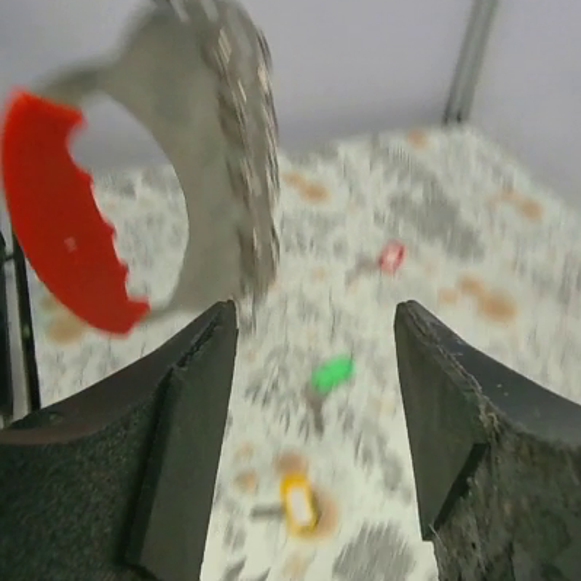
In this photo, with respect to the yellow key at (299,506), does the red tag appear left or right? left
Direction check: does moving the red tag to the green key at (332,372) mean going left or right in the image? right
In screen terms, is the red tag up or down from the green key at (332,372)? up
From where the camera sits, is the green key at (332,372) farther or closer than the red tag? farther
Does the red tag lie closer to the camera than the yellow key at (299,506), or farther from it? closer
